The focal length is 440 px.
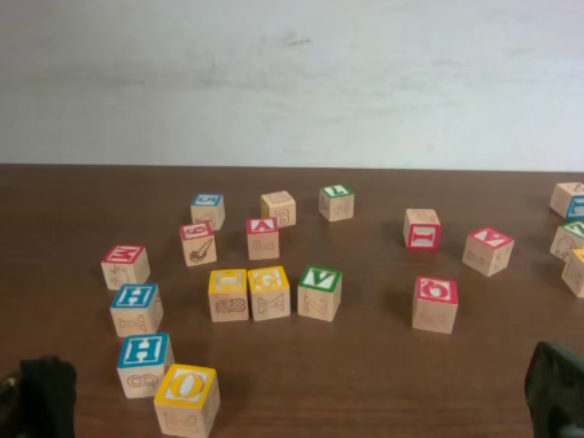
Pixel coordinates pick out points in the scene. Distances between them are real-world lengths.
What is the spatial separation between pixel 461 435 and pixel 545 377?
0.719 feet

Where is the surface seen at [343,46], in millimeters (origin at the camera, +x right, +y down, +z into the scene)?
(66, -223, 564)

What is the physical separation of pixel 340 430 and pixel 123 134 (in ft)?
1.780

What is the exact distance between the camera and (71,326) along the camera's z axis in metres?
0.354

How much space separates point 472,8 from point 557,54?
12.7 centimetres

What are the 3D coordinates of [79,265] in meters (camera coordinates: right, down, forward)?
(-0.215, 0.047, 0.435)

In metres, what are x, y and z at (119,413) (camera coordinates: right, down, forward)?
(-0.113, 0.127, 0.280)

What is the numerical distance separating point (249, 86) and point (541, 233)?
1.331 feet

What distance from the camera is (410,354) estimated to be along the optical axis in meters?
0.325

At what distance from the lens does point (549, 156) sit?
0.616 m

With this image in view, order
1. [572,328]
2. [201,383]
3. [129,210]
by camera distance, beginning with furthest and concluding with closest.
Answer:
[129,210] → [572,328] → [201,383]

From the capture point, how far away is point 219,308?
0.349 m

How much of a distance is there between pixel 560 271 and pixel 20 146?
75.3 centimetres

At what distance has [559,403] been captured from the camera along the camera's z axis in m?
0.076

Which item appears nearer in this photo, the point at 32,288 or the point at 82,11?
the point at 32,288

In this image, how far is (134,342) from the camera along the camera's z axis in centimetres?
29.1

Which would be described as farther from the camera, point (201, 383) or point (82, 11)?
point (82, 11)

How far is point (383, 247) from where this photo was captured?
1.499 ft

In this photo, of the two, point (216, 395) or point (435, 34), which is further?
point (435, 34)

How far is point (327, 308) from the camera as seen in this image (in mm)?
350

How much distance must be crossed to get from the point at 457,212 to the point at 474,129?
0.501 feet

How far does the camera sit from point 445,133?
24.04 inches

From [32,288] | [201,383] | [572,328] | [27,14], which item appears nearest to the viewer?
[201,383]
